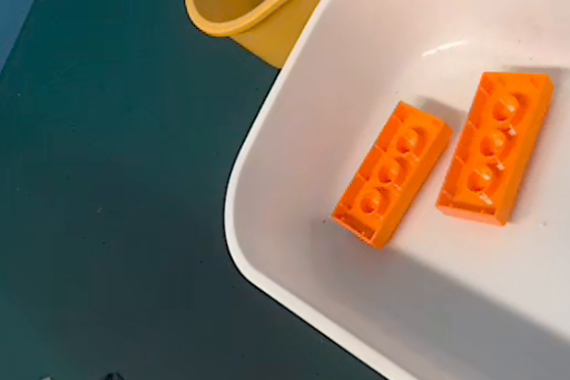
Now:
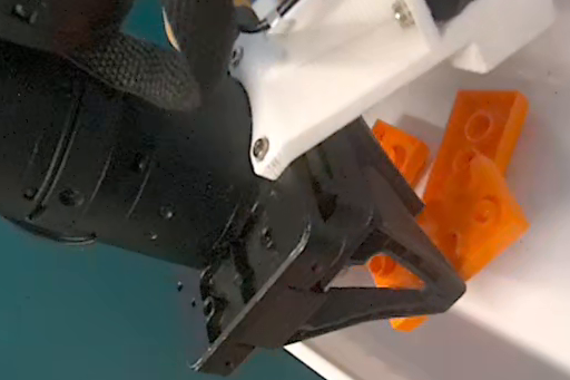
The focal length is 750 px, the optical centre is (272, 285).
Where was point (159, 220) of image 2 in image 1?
moved
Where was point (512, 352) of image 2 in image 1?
[534, 333]
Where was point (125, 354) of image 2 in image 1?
[137, 333]
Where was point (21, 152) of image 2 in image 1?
moved
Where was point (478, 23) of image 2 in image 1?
moved
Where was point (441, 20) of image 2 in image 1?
moved
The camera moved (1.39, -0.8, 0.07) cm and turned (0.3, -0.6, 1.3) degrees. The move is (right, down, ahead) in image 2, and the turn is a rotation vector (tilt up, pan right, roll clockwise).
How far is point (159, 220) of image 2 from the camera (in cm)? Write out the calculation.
Match in image 1: it moved, so can't triangulate
Depth by eye ≈ 21.7 cm
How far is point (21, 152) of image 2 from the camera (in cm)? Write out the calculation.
Match in image 1: it moved, so can't triangulate
Depth by eye ≈ 18.6 cm
